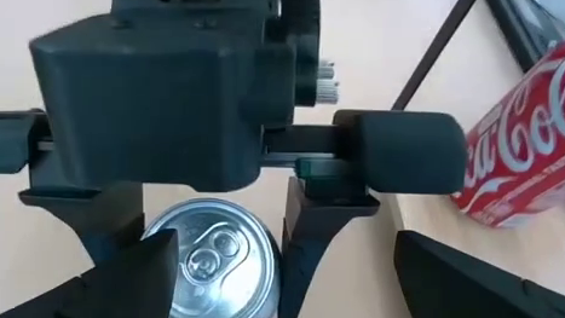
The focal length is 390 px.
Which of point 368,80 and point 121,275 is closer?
point 121,275

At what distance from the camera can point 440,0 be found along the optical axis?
1.602 ft

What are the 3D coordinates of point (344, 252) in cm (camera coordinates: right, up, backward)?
(4.6, -7.1, -29.9)

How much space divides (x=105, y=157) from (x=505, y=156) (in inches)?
8.47

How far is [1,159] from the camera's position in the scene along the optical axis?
12.9cm

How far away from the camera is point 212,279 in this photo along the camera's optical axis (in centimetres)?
14.3

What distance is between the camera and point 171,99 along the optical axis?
8.0cm

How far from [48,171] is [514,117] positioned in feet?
0.735

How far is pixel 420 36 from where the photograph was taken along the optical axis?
1.475 ft

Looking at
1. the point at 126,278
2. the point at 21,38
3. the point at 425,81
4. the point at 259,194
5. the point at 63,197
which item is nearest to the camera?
the point at 126,278

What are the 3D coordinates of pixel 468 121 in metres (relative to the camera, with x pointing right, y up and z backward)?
(0.179, 0.036, -0.397)

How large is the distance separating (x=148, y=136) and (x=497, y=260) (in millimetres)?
259

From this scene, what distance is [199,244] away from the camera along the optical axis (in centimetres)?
14.7

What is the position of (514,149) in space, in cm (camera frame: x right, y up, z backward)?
(12.3, 0.5, -22.0)

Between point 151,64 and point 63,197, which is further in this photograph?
point 63,197

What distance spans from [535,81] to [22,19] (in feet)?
1.366

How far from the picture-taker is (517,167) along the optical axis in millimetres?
222

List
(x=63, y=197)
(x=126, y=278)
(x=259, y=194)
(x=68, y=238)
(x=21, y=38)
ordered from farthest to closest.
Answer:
(x=21, y=38), (x=259, y=194), (x=68, y=238), (x=63, y=197), (x=126, y=278)

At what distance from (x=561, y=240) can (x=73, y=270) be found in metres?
0.339

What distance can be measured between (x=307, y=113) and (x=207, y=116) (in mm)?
283

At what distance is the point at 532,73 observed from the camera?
21.4 cm

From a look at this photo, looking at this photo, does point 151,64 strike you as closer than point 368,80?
Yes

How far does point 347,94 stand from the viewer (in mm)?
385
